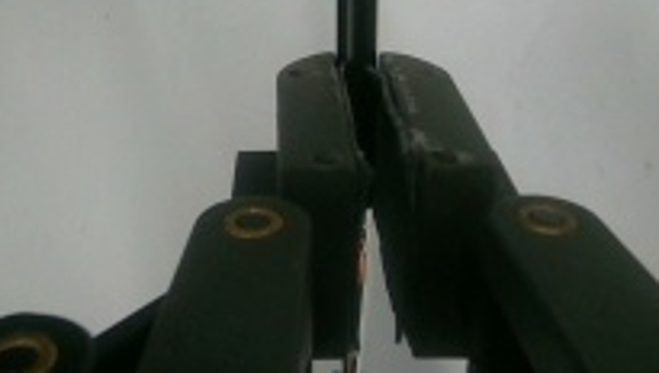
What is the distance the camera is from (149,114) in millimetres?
201

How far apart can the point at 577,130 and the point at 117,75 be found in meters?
0.13

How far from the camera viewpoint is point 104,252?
19.7 cm

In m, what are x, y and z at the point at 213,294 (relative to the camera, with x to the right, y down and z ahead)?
(-0.011, 0.010, 0.064)

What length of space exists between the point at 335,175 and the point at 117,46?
15.2 cm

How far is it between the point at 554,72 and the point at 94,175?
0.13 metres

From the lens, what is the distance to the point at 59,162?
20.7 cm

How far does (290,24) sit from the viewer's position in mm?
194

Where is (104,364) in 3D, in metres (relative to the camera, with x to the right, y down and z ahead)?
(-0.020, 0.016, 0.062)

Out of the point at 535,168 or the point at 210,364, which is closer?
the point at 210,364

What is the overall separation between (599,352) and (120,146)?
168 millimetres

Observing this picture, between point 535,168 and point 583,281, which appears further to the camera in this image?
point 535,168

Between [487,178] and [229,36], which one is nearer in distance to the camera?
[487,178]

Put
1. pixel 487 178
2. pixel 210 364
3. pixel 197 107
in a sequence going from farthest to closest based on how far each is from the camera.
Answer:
1. pixel 197 107
2. pixel 487 178
3. pixel 210 364

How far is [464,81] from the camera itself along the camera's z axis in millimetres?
177

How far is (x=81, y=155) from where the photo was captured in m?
0.21

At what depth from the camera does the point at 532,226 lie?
0.07 m

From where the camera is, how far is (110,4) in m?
0.21

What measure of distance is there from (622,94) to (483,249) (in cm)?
10.7

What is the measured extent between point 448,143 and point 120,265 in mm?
137

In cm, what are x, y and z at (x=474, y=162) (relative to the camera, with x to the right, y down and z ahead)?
(1.6, -0.3, 7.8)

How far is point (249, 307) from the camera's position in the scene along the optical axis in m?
0.06

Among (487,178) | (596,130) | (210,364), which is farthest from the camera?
(596,130)
